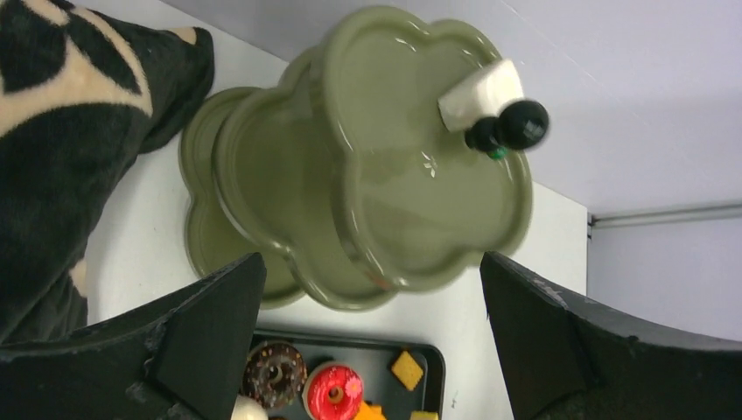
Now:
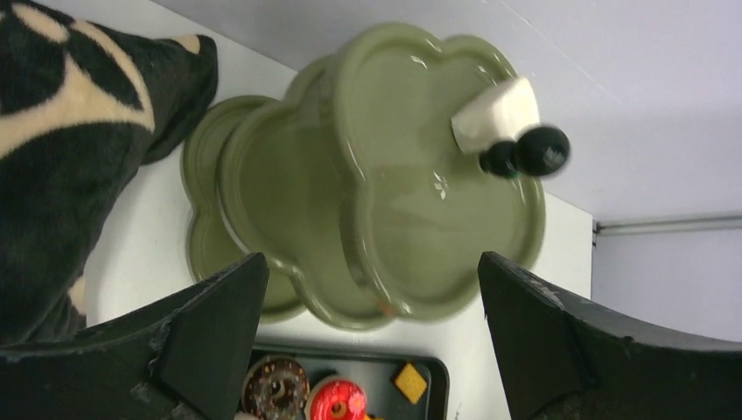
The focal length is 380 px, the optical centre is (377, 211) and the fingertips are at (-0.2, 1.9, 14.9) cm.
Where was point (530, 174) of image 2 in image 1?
[514, 148]
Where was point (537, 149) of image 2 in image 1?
[517, 122]
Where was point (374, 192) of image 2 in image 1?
[363, 166]
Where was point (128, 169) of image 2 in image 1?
[127, 153]
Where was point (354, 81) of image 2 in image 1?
[342, 63]
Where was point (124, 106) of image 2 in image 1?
[123, 89]
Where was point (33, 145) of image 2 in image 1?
[36, 122]
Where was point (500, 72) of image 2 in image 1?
[485, 54]
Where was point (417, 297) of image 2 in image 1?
[411, 270]
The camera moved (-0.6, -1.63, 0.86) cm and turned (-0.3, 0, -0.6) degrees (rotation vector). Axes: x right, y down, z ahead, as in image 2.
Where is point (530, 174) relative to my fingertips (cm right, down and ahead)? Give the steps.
Match in image 1: (514, 148)
Lens distortion: small
Without the rotation = (514, 148) rotated by (0.3, 0, 0.6) degrees = (515, 147)
Shift in y = 147 - 174 = -27 px
Pixels from centre = 147 - 211 = -64 px
Depth = (focal length * move down - pixels from centre * move ahead) / shift = (380 * (-1.63) - (-64) * 0.86) / (-27) = (-619.4 - (-55.04)) / (-27) = -564.36 / (-27) = 20.9 cm
Right of the camera = (x - centre x) * depth / focal length = (530 - 377) * 20.9 / 380 = 8.4 cm
Down from the camera = (y - centre y) * depth / focal length = (174 - 211) * 20.9 / 380 = -2.0 cm
Offset = (right, down, depth) - fingertips = (8.4, -2.0, 20.9) - (-0.2, 1.9, 14.9) = (8.6, -3.9, 6.0) cm
If I closed now, would that point be between the fingertips? no
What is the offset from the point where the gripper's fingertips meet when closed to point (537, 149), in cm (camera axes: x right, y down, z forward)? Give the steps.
Match in image 1: (517, 122)
Lens distortion: small
Without the rotation = (517, 122) rotated by (0.3, 0, 0.6) degrees = (518, 121)
Shift in y = 121 - 149 = -28 px
Pixels from centre = 121 - 211 = -90 px
Depth = (focal length * move down - pixels from centre * move ahead) / shift = (380 * (-1.63) - (-90) * 0.86) / (-28) = (-619.4 - (-77.4)) / (-28) = -542 / (-28) = 19.4 cm
Right of the camera = (x - centre x) * depth / focal length = (537 - 377) * 19.4 / 380 = 8.2 cm
Down from the camera = (y - centre y) * depth / focal length = (149 - 211) * 19.4 / 380 = -3.2 cm
Offset = (right, down, depth) - fingertips = (8.2, -3.2, 19.4) - (-0.2, 1.9, 14.9) = (8.4, -5.1, 4.5) cm
If I closed now, would that point be between the fingertips? no
